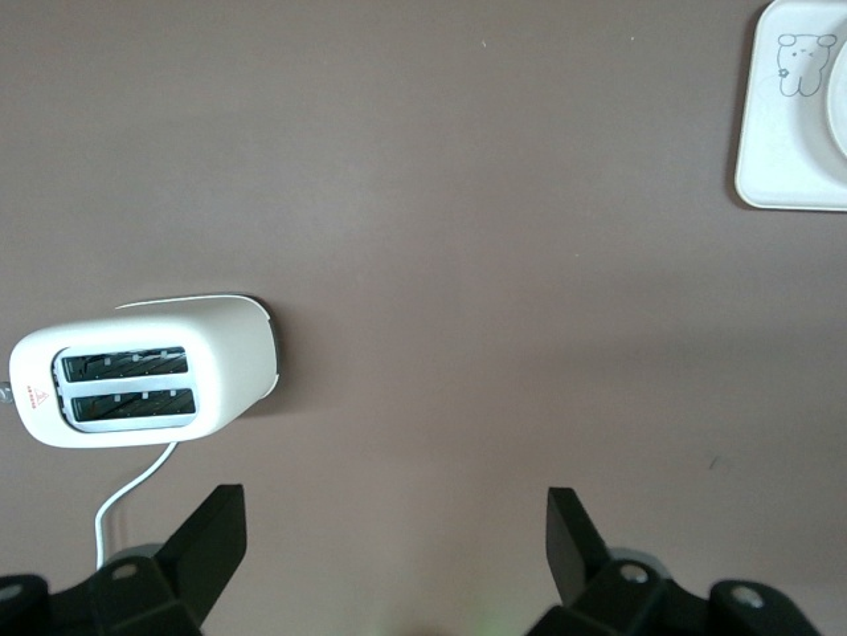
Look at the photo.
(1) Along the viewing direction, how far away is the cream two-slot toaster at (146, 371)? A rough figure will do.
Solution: Maybe 20 in.
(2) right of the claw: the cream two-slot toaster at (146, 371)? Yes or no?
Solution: no
